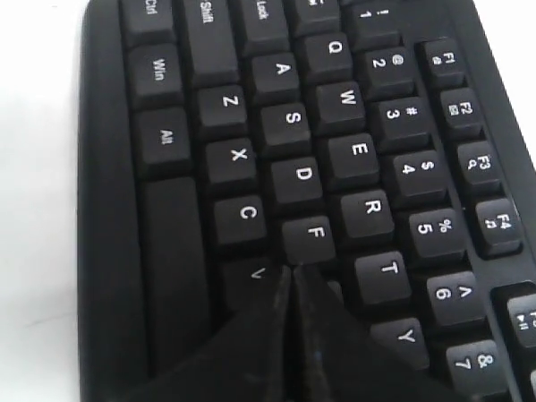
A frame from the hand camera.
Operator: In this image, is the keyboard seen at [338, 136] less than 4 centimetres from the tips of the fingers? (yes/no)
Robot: no
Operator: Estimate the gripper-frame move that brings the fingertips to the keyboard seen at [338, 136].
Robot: right: 1.6 centimetres / up: 4.2 centimetres / forward: 4.0 centimetres
